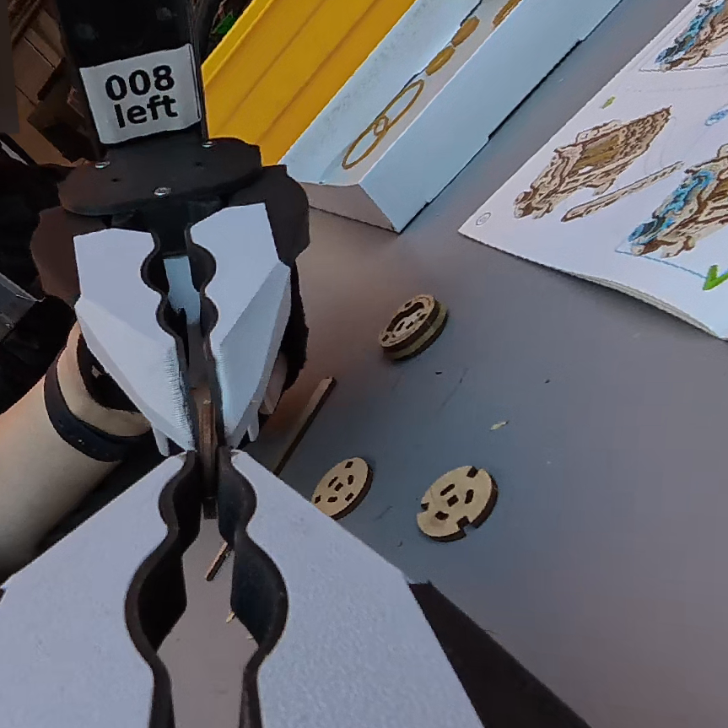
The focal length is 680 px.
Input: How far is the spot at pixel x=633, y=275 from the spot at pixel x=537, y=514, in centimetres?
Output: 7.5 centimetres.
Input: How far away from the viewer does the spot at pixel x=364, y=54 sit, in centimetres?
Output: 52.9 centimetres.
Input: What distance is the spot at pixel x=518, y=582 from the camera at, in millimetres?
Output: 170 millimetres.
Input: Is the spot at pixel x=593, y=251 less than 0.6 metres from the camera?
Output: Yes.
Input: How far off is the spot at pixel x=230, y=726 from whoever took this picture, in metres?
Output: 0.193 metres.
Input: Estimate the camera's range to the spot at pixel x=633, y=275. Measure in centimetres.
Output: 21.7 centimetres.
